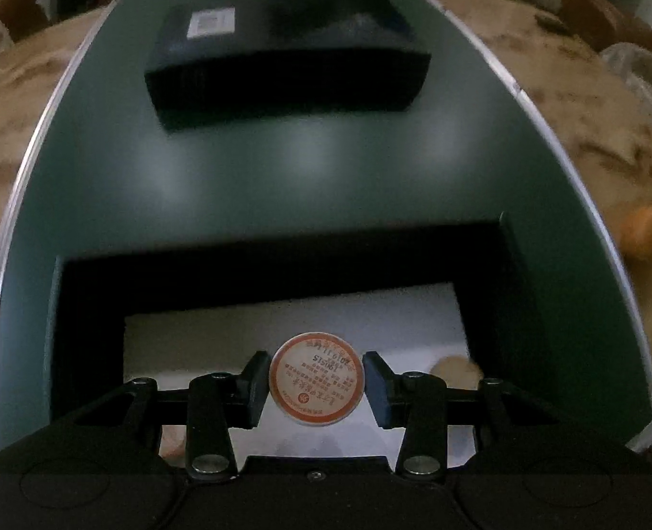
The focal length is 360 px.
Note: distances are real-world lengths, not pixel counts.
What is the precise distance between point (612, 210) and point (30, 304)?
570mm

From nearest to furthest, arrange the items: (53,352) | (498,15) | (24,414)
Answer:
(53,352) < (24,414) < (498,15)

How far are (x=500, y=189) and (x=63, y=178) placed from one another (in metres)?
0.388

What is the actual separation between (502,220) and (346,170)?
0.129m

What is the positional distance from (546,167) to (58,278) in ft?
1.340

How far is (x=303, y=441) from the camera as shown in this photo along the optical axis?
183 millimetres

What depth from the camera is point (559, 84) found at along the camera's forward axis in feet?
1.385

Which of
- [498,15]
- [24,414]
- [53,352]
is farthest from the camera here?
[498,15]

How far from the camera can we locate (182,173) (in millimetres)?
261

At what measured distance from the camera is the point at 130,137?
27.7 cm

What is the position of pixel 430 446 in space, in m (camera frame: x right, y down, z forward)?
(0.022, 0.038, 0.066)

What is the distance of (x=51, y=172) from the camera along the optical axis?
0.838 feet

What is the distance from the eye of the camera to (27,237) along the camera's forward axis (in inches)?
8.85

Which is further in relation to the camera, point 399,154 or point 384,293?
point 399,154

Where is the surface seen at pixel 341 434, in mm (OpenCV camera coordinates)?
(9, 96, 187)

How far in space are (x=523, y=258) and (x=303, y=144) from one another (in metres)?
0.189

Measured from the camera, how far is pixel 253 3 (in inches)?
12.43

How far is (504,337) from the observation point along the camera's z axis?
7.50 inches

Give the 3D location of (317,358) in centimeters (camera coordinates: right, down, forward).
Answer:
(-0.3, 3.4, 12.7)

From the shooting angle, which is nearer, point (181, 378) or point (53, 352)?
point (53, 352)

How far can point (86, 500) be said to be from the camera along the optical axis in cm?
4.2

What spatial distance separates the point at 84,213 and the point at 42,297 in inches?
2.98
